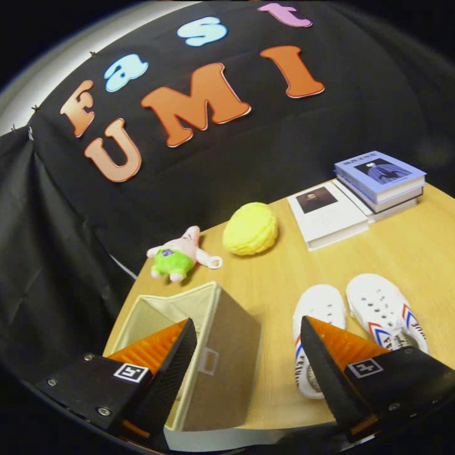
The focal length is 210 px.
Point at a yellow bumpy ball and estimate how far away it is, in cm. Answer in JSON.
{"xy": [250, 231], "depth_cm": 49.9}
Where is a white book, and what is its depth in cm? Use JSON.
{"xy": [332, 220], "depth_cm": 46.4}
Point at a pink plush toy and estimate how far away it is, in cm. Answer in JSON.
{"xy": [180, 253], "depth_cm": 58.2}
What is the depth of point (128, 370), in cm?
6.1
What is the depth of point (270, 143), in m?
0.69
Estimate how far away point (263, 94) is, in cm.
57.1
